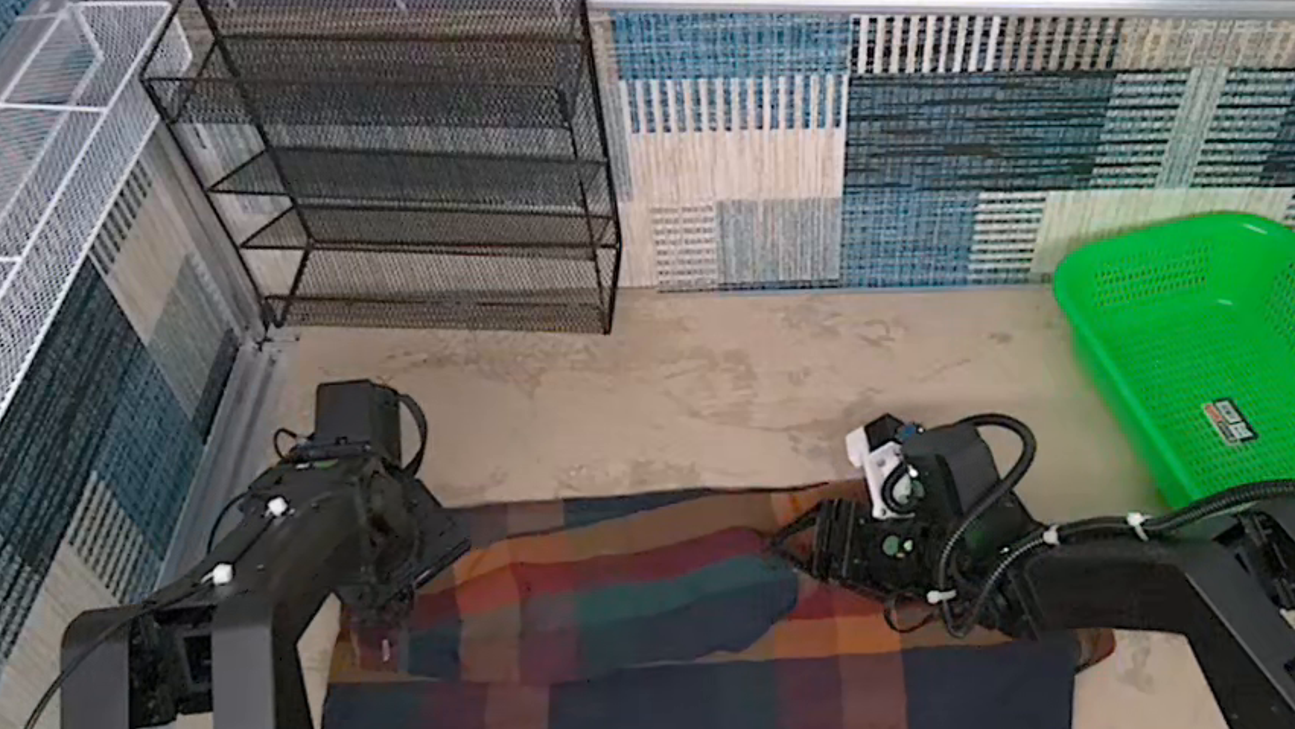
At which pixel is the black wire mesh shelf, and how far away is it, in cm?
(373, 154), 112.8 cm
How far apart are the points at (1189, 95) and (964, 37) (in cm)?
23.6
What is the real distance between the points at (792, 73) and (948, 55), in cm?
14.5
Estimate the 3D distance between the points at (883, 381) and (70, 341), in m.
0.727
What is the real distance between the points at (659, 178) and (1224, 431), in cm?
60.7
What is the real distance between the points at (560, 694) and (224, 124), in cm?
62.8
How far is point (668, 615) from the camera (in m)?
0.987
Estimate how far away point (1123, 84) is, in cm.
109.7
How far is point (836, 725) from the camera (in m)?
0.922
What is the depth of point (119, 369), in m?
1.022
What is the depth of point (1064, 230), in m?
1.228
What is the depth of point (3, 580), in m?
0.863
